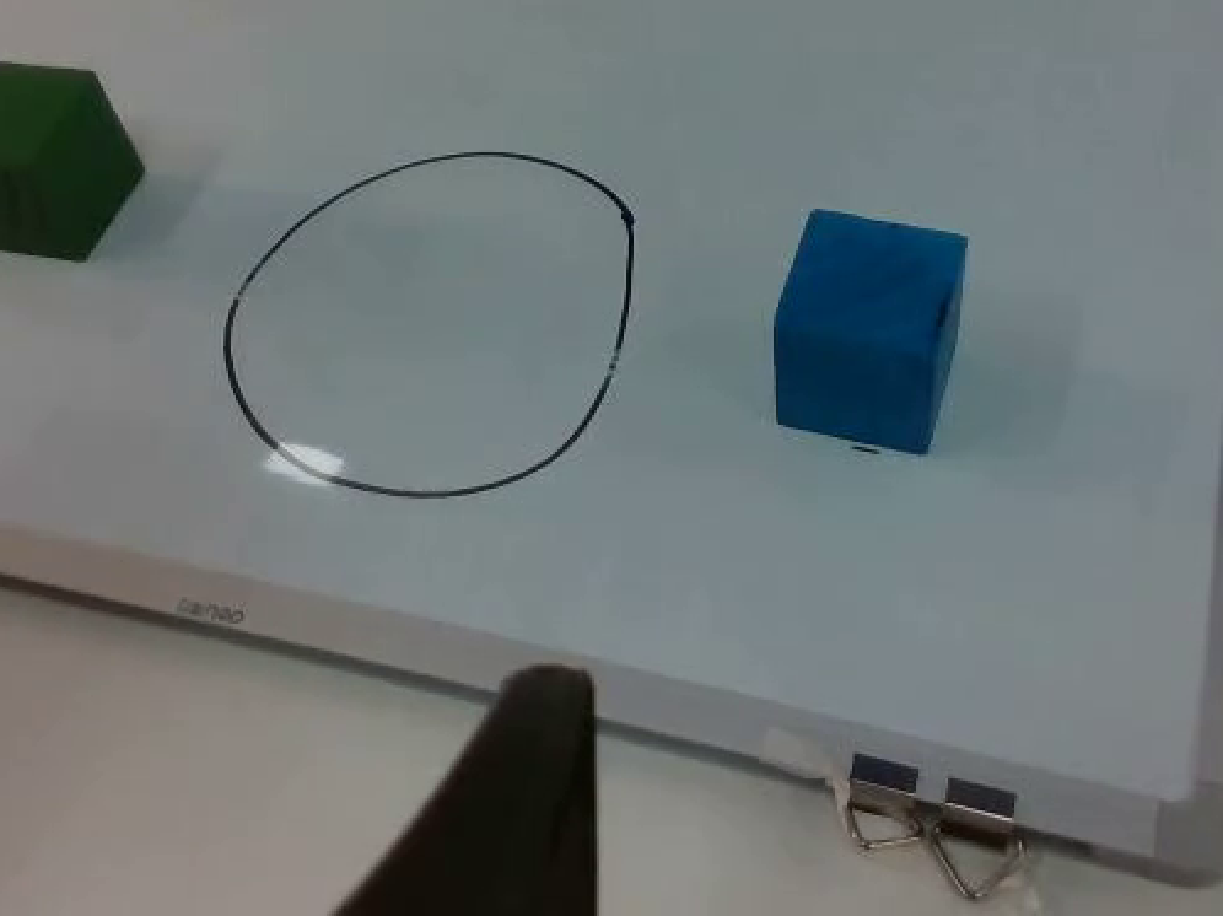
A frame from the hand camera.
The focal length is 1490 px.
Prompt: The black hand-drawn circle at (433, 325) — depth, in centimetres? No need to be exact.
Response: about 51 cm

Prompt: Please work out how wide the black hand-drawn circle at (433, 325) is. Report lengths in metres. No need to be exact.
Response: about 0.14 m

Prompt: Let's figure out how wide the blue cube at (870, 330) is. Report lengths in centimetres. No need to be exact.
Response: about 5 cm

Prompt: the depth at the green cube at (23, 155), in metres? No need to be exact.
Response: about 0.51 m

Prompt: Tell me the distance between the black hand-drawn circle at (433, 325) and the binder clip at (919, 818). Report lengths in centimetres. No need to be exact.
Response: about 23 cm

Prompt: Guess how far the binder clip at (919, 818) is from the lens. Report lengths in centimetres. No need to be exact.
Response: about 38 cm

